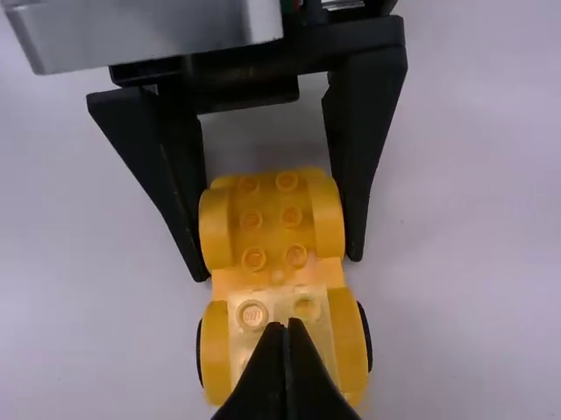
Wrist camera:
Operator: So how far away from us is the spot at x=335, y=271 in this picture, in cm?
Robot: ~13.4 cm.
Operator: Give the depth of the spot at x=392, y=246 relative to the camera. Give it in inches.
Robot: ~6.2 in.
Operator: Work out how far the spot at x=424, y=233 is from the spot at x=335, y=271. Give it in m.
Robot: ~0.053 m.
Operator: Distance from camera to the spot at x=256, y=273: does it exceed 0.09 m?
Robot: Yes.
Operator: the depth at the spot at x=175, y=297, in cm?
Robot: ~15.2 cm.
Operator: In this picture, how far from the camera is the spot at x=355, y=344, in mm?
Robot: ~114 mm.
